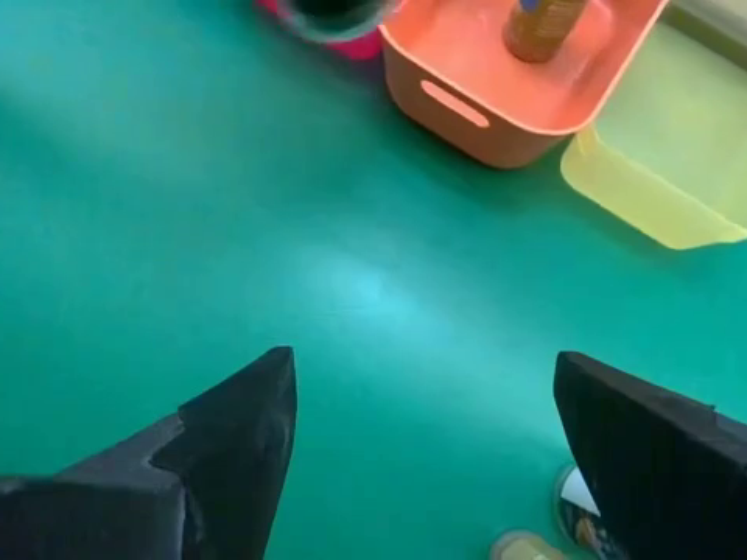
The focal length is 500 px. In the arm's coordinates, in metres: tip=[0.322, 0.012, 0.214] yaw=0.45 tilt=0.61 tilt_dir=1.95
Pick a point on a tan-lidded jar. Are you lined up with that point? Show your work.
Tan-lidded jar: pixel (543, 30)
Going straight down, the gripper lands at: (384, 394)
Gap right in the image ≈ 0.106 m
Gap up in the image ≈ 0.242 m
Image right, in the arm's axes = (cos(yaw), sin(yaw)) = (cos(0.45), sin(0.45)) = (0.900, 0.435)
Image up, in the arm's axes = (-sin(yaw), cos(yaw)) = (-0.435, 0.900)
Move = gap right · image right + gap up · image up = 0.106 · (0.900, 0.435) + 0.242 · (-0.435, 0.900) = (-0.010, 0.264) m
Goal = tip + move = (0.322, 0.012) + (-0.010, 0.264) = (0.312, 0.276) m
Distance to move = √((-0.010)² + 0.264²) = 0.264 m
Lined up (within 0.02 m)? 0.264 ≥ 0.02, so no
